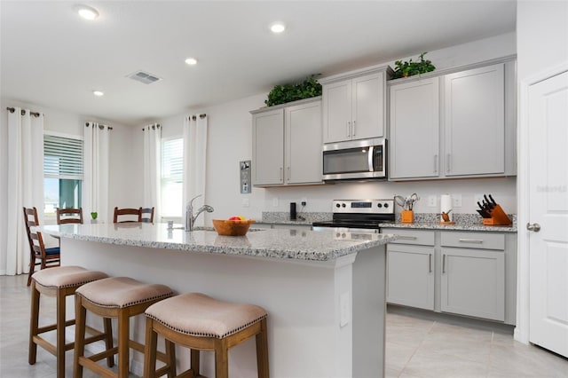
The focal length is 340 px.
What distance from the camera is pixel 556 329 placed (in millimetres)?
2348

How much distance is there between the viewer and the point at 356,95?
355cm

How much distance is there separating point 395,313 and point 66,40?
4.04 metres

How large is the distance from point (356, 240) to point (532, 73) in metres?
2.16

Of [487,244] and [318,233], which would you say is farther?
[487,244]

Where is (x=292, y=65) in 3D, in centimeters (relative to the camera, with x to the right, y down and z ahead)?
(9, -137, 377)

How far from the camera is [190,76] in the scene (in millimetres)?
4133

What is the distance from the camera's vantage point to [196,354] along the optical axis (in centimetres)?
175

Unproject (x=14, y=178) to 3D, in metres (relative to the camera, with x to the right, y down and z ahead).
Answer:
(-3.87, -0.15, 4.89)

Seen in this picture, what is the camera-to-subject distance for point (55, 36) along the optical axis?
309cm

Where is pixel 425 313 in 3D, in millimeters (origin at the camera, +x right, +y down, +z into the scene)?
(1315, 1159, 3168)

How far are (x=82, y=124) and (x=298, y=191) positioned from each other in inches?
160

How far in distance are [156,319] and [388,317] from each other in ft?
8.04

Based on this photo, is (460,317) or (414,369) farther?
(460,317)

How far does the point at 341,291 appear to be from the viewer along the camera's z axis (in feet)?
4.44

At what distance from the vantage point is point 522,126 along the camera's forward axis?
2.59 metres

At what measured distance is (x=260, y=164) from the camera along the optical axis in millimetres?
4379

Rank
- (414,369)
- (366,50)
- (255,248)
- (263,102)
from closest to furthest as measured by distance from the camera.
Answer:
(255,248) → (414,369) → (366,50) → (263,102)

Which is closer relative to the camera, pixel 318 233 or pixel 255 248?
pixel 255 248

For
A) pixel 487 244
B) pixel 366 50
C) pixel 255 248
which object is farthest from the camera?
pixel 366 50

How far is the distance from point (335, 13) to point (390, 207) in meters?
1.97

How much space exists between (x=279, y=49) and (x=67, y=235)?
248 cm

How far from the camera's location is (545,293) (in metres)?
2.43
